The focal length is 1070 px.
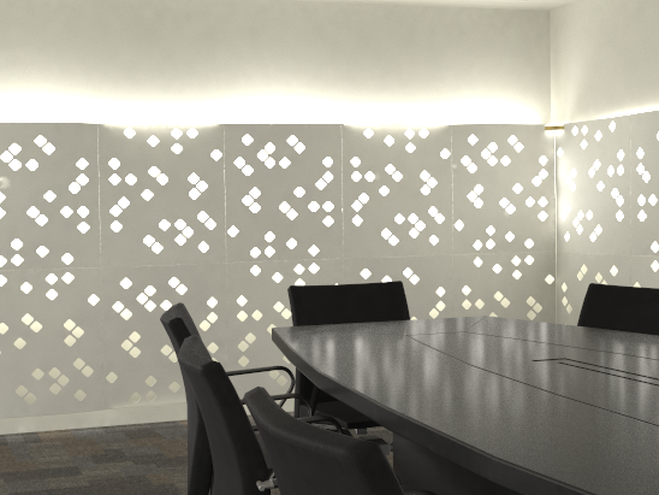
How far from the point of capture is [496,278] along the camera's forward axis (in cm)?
556

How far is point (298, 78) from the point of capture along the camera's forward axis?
5.25 metres

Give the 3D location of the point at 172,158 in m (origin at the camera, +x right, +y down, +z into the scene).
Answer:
(-0.73, -0.41, 4.89)

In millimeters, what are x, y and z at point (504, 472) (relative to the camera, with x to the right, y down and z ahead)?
(247, 320, 1547)

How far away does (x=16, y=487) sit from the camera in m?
3.86

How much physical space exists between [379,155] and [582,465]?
3842mm

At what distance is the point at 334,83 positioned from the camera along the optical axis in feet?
17.5

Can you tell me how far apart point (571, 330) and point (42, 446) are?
2.48m

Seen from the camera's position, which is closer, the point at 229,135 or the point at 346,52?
the point at 229,135

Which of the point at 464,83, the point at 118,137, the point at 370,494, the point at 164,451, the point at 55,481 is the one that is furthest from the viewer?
the point at 464,83

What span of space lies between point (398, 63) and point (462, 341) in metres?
2.85

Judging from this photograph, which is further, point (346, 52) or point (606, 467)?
point (346, 52)

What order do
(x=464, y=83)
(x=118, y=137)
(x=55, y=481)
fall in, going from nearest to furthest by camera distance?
(x=55, y=481) < (x=118, y=137) < (x=464, y=83)

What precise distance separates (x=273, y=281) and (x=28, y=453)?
55.6 inches

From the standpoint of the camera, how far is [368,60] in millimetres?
5393

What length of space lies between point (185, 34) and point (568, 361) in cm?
309

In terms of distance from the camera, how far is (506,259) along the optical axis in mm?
5587

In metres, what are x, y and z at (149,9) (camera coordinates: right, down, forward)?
(-0.84, -1.12, 4.96)

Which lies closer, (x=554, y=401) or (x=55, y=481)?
(x=554, y=401)

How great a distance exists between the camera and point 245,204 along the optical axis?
17.0 ft

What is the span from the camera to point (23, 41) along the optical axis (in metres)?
4.74

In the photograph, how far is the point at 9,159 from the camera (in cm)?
473

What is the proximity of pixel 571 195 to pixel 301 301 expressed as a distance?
7.94ft
